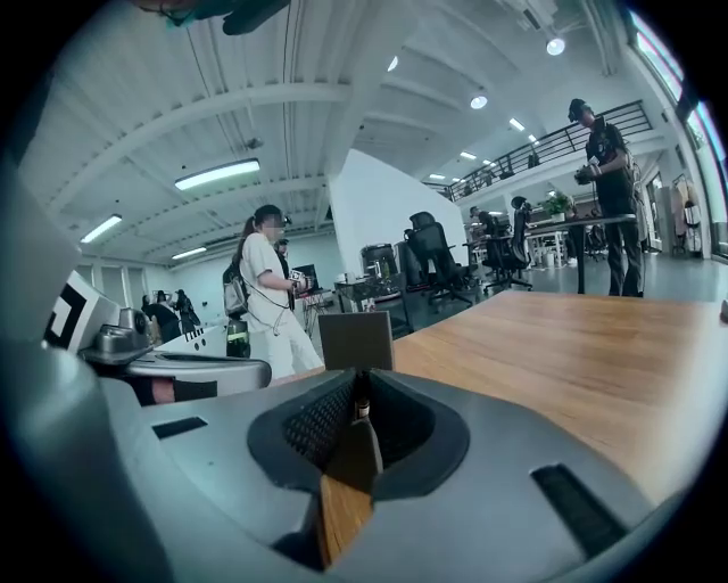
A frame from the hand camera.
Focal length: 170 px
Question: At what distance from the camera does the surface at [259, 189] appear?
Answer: The camera is 2.59 m from the surface at [259, 189].

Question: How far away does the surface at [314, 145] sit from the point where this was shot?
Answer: The depth is 2.02 m.

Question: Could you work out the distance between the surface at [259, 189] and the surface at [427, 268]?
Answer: approx 3.14 m

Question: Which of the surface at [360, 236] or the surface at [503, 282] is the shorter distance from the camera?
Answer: The surface at [503, 282], it seems.

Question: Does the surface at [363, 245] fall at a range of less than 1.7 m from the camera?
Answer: No

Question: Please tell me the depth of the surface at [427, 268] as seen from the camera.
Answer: Depth: 1.95 m.

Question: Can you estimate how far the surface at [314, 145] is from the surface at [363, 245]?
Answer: Just about 1.86 m.

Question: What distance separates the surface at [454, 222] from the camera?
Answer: The depth is 4.44 m.

